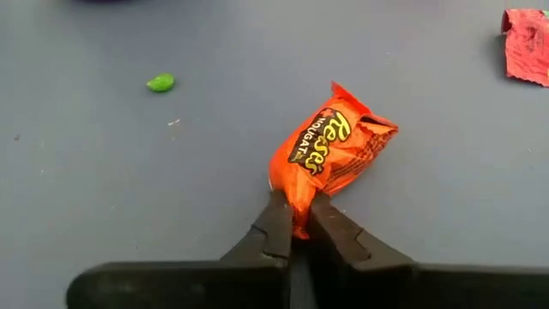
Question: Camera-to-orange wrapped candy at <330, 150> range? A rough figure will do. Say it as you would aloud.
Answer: eleven centimetres

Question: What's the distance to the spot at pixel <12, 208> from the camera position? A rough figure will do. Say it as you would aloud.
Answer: eleven centimetres

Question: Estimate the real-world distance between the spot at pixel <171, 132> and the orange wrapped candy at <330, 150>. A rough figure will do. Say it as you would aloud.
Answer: eight centimetres

